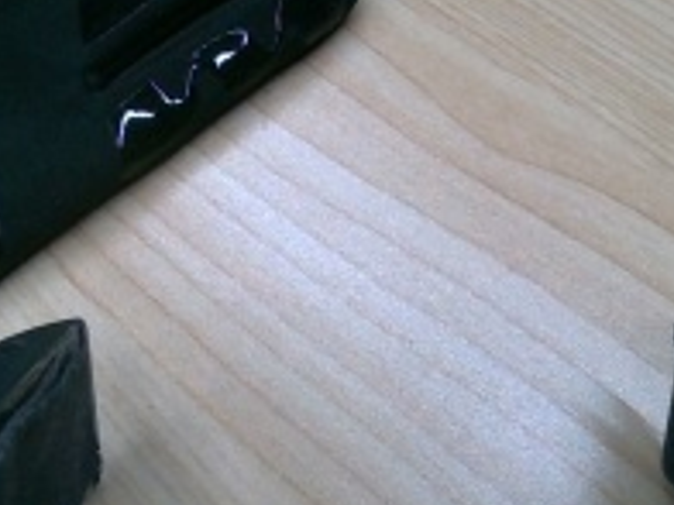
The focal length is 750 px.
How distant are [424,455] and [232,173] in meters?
0.058

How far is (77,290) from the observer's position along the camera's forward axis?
0.116 m

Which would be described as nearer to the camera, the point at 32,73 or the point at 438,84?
the point at 32,73

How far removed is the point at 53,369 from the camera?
0.255ft

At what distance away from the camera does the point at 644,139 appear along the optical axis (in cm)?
13.7

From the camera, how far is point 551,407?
0.356 ft

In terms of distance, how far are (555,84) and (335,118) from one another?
0.042 meters

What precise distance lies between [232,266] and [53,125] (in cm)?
3.6

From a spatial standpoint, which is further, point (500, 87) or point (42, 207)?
point (500, 87)

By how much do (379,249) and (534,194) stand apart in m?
0.029

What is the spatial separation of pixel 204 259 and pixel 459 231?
0.042m

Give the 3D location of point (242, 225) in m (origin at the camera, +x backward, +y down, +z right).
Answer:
(-0.124, -0.004, -0.016)

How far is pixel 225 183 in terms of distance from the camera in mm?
128

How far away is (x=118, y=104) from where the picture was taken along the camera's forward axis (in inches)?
4.86

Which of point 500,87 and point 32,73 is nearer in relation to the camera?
point 32,73

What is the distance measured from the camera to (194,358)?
110 mm

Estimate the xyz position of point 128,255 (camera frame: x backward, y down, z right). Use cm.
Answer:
(-12.0, 0.1, -3.3)

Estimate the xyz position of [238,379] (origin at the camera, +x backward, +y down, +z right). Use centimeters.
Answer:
(-10.9, 1.9, -1.4)

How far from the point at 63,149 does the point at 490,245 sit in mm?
70

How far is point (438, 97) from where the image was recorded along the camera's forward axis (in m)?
0.140

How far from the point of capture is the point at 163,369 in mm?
109
